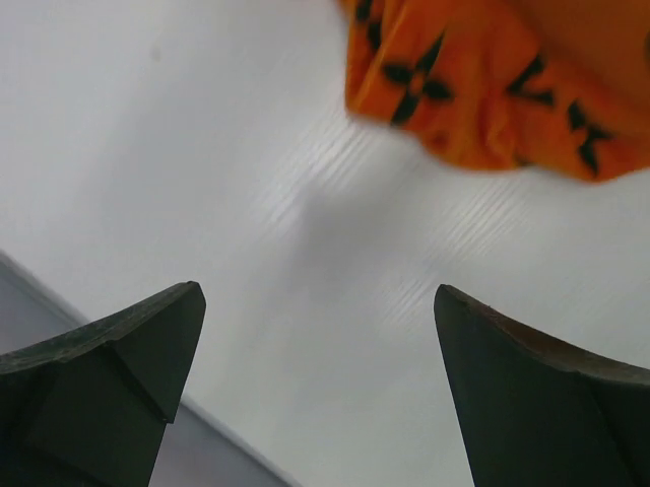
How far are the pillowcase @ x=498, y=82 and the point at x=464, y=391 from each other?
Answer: 18.9 centimeters
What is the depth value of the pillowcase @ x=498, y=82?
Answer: 23.1 centimeters
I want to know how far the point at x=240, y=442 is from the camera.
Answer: 31.7 centimeters
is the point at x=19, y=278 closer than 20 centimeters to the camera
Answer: no
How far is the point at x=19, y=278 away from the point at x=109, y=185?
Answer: 10.9 centimeters
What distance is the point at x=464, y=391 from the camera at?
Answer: 11.7 centimeters
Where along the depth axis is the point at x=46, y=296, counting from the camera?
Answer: 30.4 centimeters
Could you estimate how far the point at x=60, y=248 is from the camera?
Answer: 29.5 centimeters
